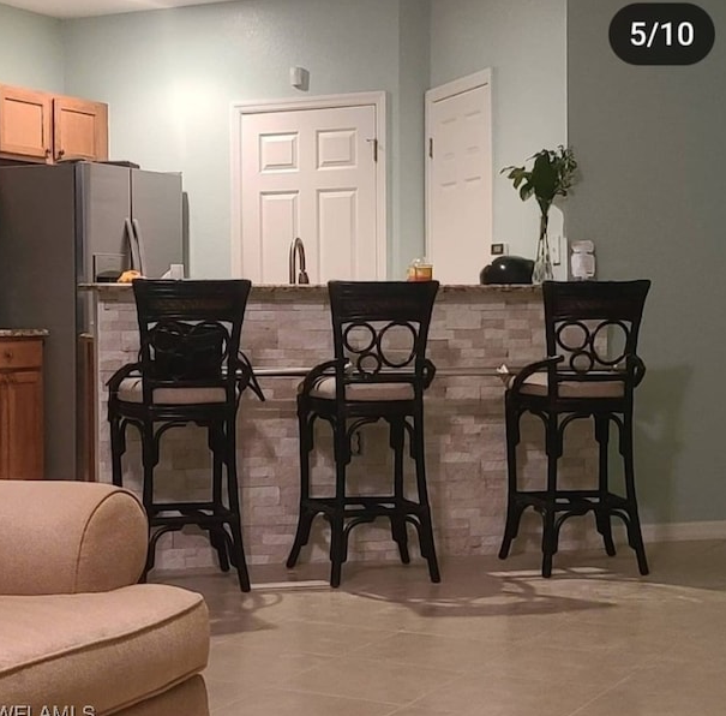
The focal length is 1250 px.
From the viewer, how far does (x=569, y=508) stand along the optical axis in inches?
186

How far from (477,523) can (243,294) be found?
151 centimetres

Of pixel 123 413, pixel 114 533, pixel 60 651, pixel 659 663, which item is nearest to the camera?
pixel 60 651

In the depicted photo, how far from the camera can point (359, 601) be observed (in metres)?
4.31

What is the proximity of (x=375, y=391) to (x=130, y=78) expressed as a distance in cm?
353

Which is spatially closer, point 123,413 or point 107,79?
point 123,413

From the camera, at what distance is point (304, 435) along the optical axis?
4.69 meters

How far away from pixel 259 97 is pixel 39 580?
5085mm

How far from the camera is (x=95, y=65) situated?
7299mm

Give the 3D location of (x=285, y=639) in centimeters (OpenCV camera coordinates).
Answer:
(-24, 85, 379)

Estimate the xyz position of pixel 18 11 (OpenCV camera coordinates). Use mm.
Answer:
(-1950, -1960, 7075)

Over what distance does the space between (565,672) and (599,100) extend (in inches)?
111

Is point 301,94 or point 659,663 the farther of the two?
point 301,94

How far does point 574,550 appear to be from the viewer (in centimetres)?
519

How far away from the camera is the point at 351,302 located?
438cm

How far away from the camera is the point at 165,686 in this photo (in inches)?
81.7

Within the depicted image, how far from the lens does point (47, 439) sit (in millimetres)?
6499

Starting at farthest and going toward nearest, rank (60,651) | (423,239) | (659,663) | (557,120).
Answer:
(423,239) > (557,120) > (659,663) > (60,651)

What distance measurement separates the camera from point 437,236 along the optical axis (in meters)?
6.55

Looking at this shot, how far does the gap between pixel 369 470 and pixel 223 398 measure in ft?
2.91

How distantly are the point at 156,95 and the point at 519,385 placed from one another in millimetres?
3370

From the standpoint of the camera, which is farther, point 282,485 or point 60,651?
point 282,485

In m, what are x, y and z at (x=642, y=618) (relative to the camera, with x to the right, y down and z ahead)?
(0.91, 0.84, 4.06)
